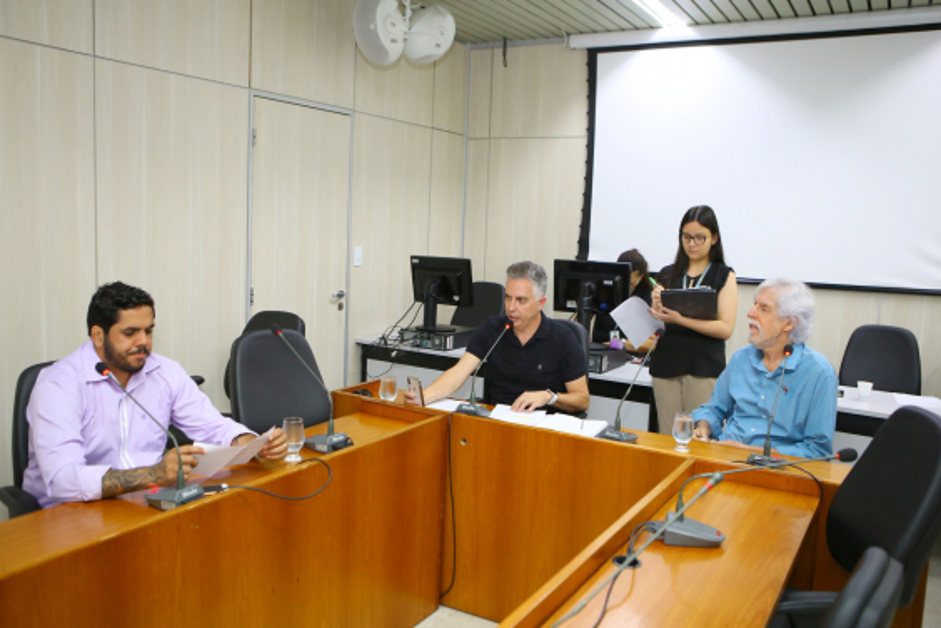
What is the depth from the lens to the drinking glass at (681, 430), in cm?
213.9
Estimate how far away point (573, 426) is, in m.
2.39
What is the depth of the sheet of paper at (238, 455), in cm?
174.8
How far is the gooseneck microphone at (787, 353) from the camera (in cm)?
204.9
